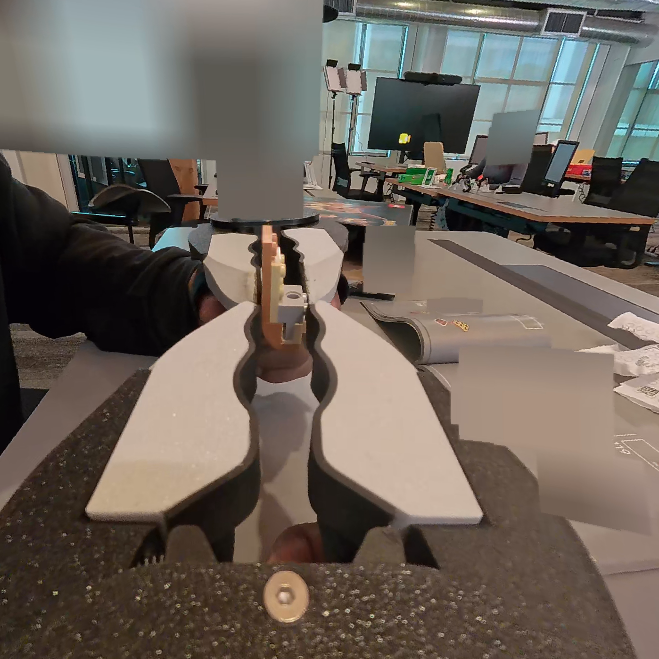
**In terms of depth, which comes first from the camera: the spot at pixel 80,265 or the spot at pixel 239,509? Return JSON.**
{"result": "spot at pixel 239,509"}

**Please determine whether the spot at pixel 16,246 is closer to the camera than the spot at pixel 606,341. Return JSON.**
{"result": true}

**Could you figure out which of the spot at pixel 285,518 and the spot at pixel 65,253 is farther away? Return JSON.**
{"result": "spot at pixel 65,253"}

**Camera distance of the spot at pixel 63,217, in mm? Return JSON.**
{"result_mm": 359}

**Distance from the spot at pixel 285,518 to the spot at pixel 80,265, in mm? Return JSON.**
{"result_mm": 306}

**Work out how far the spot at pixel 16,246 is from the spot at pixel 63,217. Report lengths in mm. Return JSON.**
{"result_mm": 66}

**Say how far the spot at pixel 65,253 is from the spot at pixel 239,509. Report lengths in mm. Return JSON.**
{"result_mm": 385}

